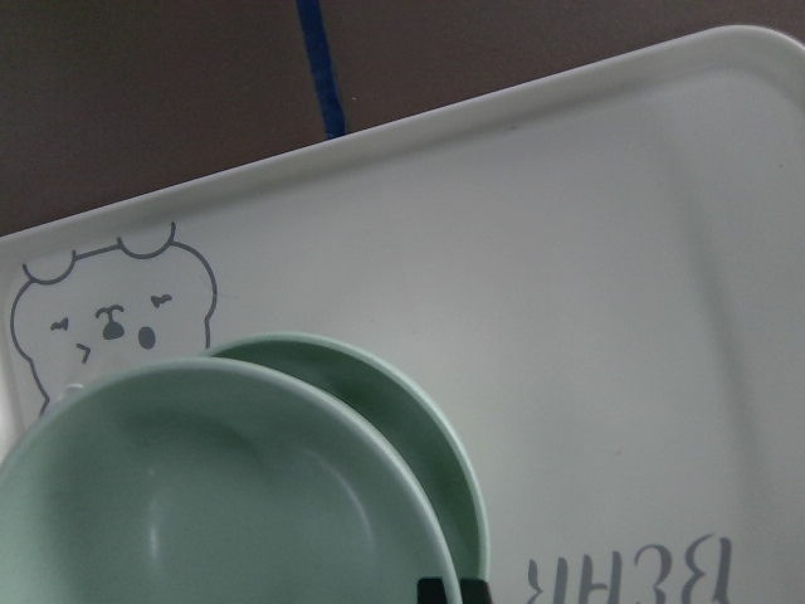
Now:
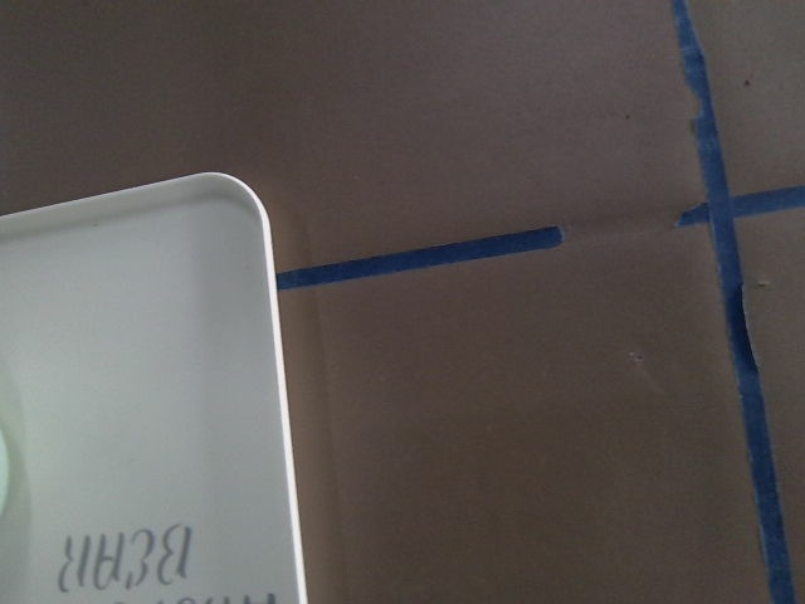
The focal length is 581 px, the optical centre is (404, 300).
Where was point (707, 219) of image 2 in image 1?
out of view
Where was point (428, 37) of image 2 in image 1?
out of view
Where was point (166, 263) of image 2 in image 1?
[641, 171]
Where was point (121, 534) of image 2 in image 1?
[616, 553]
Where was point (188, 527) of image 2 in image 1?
[725, 539]
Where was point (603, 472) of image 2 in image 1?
out of view
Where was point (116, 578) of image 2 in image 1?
out of view
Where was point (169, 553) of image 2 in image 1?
[697, 574]
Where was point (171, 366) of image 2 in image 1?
[669, 318]
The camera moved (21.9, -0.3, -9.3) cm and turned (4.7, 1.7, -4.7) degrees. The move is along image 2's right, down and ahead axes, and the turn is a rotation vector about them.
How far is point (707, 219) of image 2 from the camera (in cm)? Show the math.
In image 1: out of view, so can't triangulate
Depth ≈ 27.4 cm
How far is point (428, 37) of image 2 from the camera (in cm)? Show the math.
In image 1: out of view, so can't triangulate
Depth ≈ 30.7 cm
